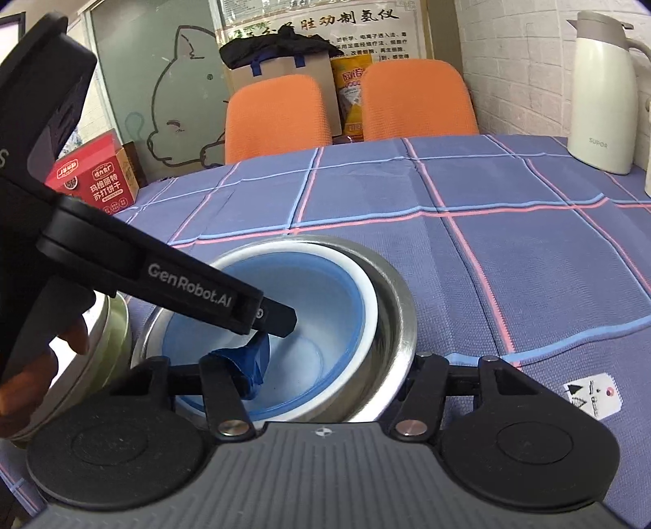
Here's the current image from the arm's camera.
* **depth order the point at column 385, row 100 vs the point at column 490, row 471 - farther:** point at column 385, row 100
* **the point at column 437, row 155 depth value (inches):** 16
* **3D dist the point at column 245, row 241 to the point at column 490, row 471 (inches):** 12
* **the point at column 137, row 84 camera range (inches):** 50
